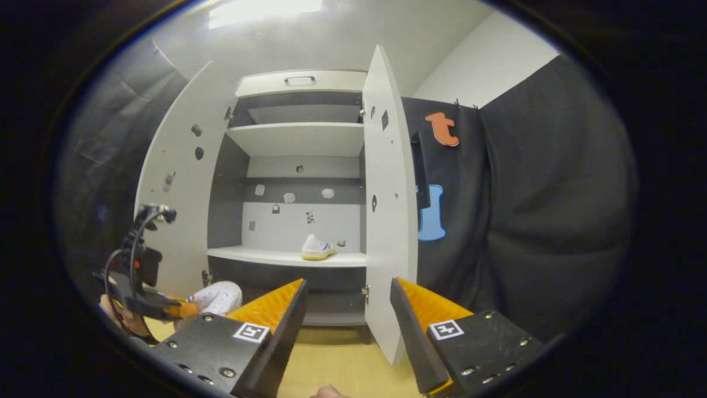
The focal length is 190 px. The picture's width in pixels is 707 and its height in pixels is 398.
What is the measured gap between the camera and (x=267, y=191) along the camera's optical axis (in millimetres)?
739

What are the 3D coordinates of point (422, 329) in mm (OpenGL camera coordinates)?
(37, -76, -71)

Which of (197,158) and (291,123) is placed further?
(291,123)

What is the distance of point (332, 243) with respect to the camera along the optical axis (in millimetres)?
727

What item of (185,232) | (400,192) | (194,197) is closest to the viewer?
(400,192)

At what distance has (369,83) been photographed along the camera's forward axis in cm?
45.6

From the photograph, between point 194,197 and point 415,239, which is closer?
point 415,239

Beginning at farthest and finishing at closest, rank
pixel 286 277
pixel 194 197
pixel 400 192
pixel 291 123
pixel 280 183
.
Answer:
pixel 280 183
pixel 286 277
pixel 291 123
pixel 194 197
pixel 400 192

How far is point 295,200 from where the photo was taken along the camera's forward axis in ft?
2.452

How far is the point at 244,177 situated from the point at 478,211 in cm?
117.4

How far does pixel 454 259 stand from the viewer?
83.2 centimetres

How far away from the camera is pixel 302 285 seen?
0.131m

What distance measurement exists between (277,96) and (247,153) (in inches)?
12.28

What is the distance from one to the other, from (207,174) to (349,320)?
2.065 feet

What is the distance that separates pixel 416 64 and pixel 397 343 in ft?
7.720

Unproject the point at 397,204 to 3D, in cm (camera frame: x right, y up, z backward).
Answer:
(6.3, -0.9, -26.9)

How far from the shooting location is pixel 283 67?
57.26 inches

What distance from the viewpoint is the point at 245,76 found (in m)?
0.535

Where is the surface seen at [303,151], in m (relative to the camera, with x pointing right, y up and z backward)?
(-0.204, 0.225, -0.740)

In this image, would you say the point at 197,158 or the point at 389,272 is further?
the point at 197,158

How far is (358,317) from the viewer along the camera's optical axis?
454 mm

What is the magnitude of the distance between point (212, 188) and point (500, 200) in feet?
4.289

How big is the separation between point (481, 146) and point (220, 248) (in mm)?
1423
